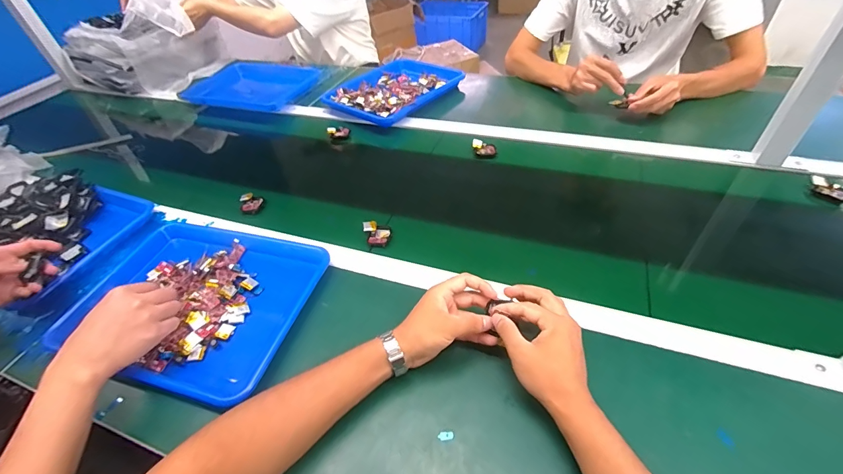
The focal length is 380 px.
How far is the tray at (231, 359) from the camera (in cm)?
56.1
